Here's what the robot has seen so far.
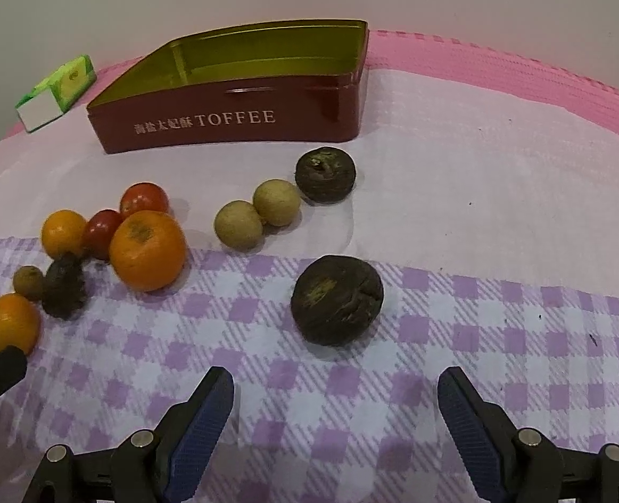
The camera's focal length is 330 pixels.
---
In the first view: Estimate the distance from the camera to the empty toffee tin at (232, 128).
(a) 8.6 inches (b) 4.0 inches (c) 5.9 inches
a
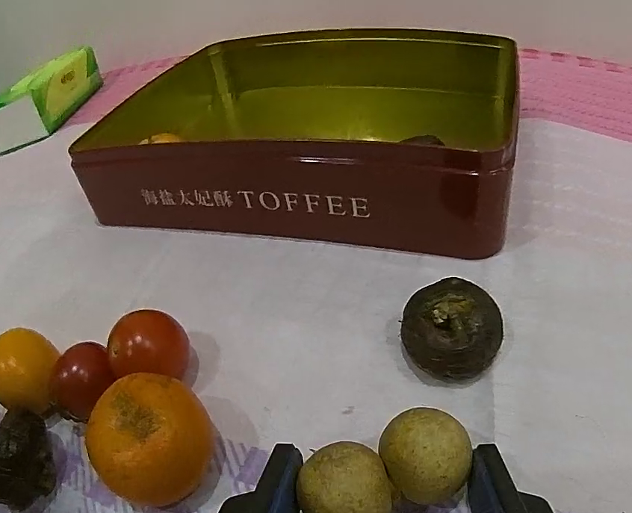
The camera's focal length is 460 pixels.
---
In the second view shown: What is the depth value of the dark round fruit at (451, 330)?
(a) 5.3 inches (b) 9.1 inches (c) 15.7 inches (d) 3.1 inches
a
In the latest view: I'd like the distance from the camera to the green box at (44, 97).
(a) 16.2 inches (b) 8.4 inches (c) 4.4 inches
a
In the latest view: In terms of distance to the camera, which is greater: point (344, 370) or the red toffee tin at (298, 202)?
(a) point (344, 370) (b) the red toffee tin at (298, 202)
b
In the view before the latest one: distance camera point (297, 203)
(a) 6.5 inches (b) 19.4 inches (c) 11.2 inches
a
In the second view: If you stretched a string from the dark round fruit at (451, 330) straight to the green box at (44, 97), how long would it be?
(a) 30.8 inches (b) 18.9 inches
b
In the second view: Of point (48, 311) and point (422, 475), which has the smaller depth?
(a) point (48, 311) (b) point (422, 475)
b
